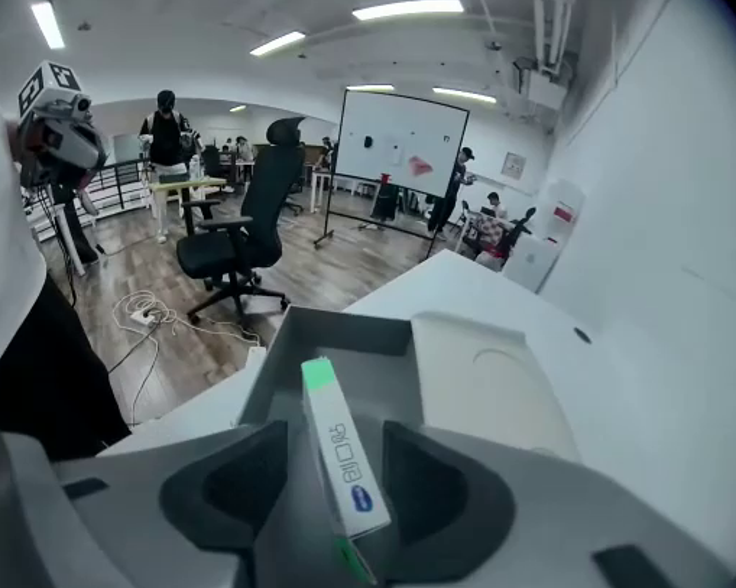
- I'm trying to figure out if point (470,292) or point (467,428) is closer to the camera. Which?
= point (467,428)
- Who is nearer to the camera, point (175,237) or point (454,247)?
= point (175,237)
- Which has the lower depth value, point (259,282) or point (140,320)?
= point (140,320)
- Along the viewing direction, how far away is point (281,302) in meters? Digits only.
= 1.41
